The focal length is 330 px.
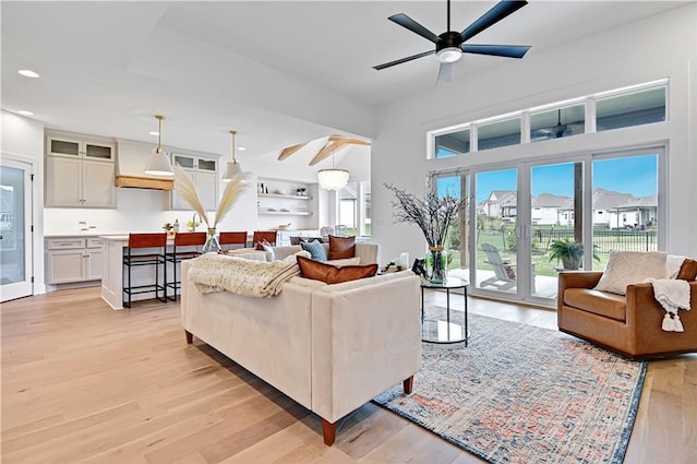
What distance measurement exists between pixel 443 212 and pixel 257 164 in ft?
22.1

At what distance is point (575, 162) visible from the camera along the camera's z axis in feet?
13.9

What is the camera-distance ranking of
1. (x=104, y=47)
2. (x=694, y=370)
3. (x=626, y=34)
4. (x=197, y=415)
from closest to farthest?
(x=197, y=415) → (x=694, y=370) → (x=104, y=47) → (x=626, y=34)

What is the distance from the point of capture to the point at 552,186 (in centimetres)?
446

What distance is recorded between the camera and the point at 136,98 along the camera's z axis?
4210 mm

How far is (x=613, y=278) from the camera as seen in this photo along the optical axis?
10.4 ft

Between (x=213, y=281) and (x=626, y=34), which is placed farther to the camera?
(x=626, y=34)

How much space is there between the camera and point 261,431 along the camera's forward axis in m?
1.85

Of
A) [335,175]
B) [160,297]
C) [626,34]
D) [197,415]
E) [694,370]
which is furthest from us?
[335,175]

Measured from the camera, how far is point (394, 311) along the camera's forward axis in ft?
6.64

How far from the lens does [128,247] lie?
4680 mm

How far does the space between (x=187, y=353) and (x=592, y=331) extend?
143 inches

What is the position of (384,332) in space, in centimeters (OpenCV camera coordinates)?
(21, 59, 195)

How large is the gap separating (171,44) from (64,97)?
1787 mm

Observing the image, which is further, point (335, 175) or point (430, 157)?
point (335, 175)

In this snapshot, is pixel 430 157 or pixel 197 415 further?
pixel 430 157

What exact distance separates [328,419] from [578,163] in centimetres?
433

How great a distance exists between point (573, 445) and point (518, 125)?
4.20 meters

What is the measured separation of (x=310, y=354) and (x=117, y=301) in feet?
13.0

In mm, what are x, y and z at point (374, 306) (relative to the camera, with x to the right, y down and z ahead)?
(147, 417, 1880)

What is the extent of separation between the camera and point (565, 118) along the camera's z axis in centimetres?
434

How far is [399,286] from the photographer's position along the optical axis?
2056 mm

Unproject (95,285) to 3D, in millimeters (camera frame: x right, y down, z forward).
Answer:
(-4553, 962, 6021)
